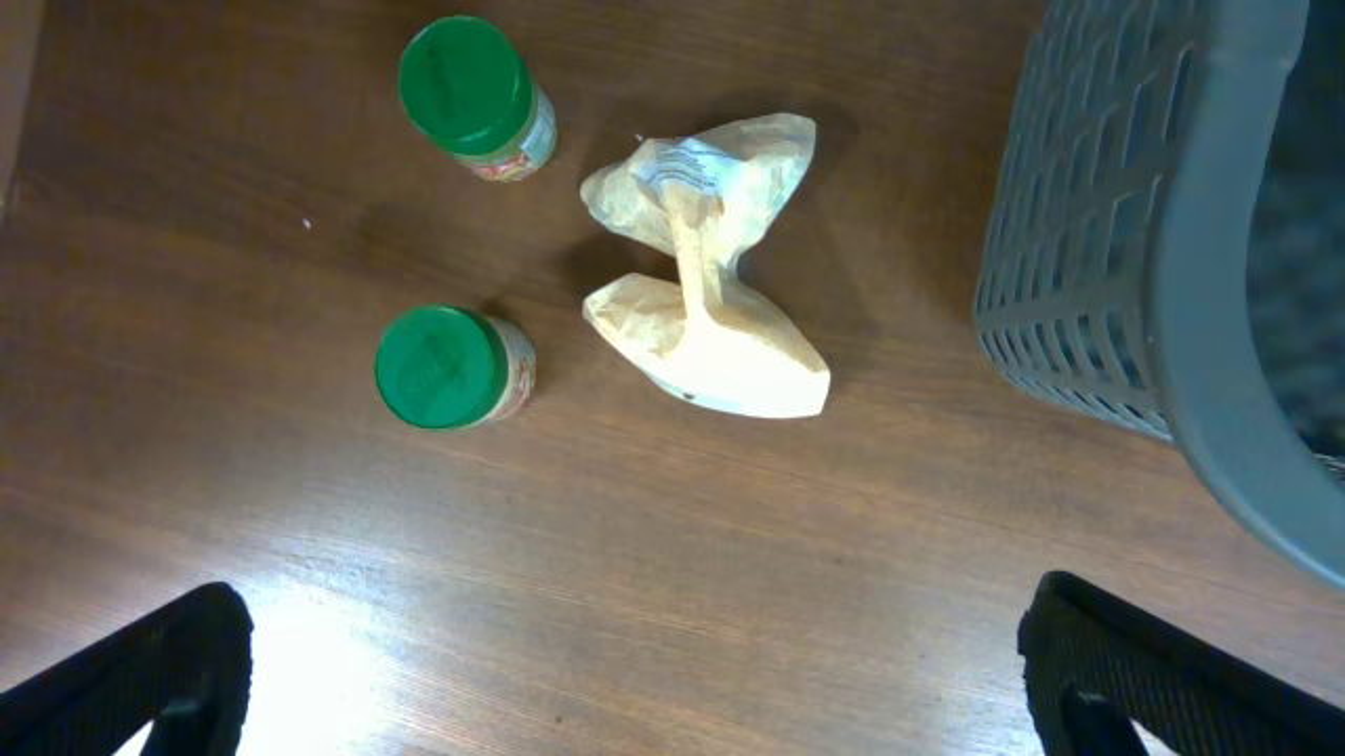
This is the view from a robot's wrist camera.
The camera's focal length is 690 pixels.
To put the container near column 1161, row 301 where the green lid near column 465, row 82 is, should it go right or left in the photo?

left

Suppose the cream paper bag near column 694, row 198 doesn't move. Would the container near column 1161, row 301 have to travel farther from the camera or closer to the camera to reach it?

farther

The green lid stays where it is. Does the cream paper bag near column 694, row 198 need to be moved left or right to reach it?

left

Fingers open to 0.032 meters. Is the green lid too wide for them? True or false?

true

